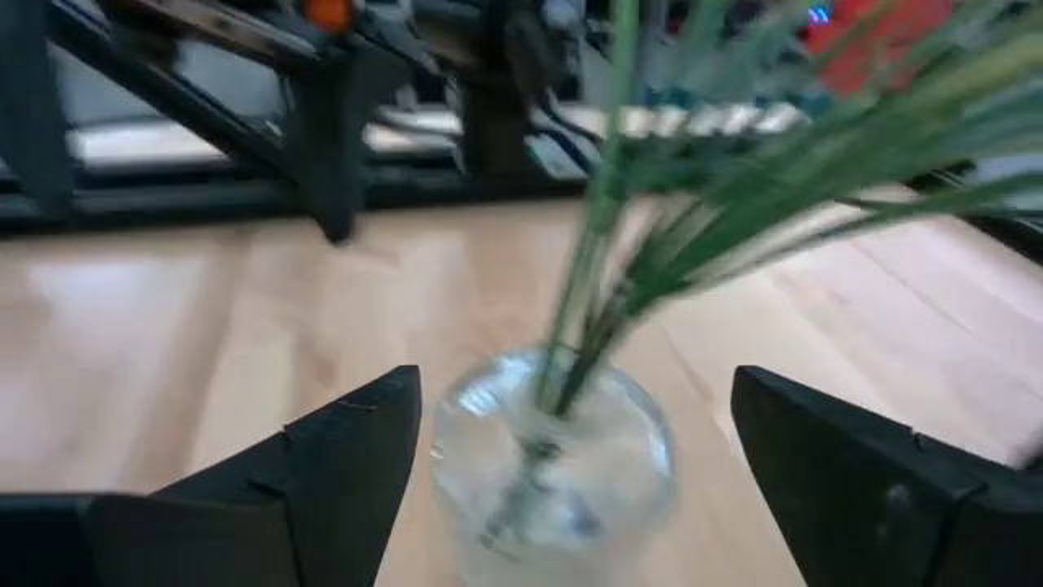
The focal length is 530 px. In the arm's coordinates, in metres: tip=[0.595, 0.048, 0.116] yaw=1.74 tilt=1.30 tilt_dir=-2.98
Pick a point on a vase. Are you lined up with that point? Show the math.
Vase: at (554, 457)
Where the gripper would land if it went straight down: below the image
Offset right in the image ≈ -0.002 m
Offset up in the image ≈ 0.010 m
Image right, in the arm's axes = (cos(yaw), sin(yaw)) = (cos(1.74), sin(1.74)) = (-0.168, 0.986)
Image up, in the arm's axes = (-sin(yaw), cos(yaw)) = (-0.986, -0.168)
Move = offset right · image right + offset up · image up = -0.002 · (-0.168, 0.986) + 0.010 · (-0.986, -0.168) = (-0.010, -0.004) m
Goal = tip + move = (0.595, 0.048) + (-0.010, -0.004) = (0.585, 0.044) m
Distance to move = √((-0.010)² + (-0.004)²) = 0.011 m
Lined up (within 0.02 m)? 0.011 < 0.02, so yes
